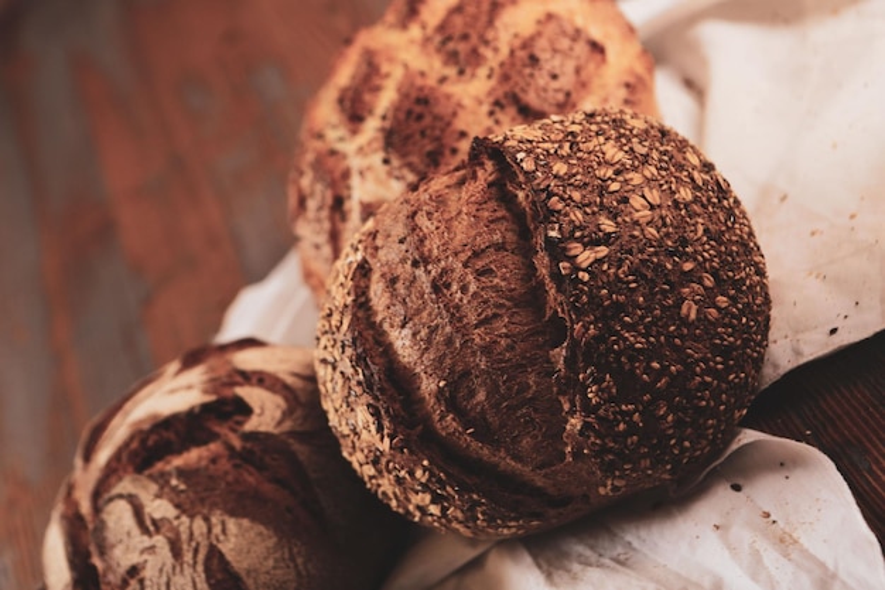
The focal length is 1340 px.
Please tell me the depth of the whole grain bread at column 546, row 327 as seen from the camera. Measure in centimetres. A rough figure will do. Answer in JSON.
Answer:
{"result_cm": 54}
Please tell me the depth of pixel column 631, row 222 as seen from the camera. Measure in centimetres. A rough figure will do. Answer in JSON.
Answer:
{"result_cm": 53}
Tell me which of pixel column 547, row 2 and pixel column 533, row 287 is more distant from the lens. Answer in JSON.
Answer:
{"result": "pixel column 547, row 2"}
In the actual world, the whole grain bread at column 546, row 327 is how far from pixel column 547, row 2 in centimetres? A rough figure will do. Answer in JSON.
Answer:
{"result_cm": 22}
What depth would a depth sensor at the camera report for pixel column 573, row 450 in centimetres? A rough figure will do. Answer in JSON.
Answer:
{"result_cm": 54}
Tell me how far it is between pixel column 533, row 287 and pixel column 573, row 450. Measure in centimetres. A rough figure will do. Answer in JSON.
Answer:
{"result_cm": 7}
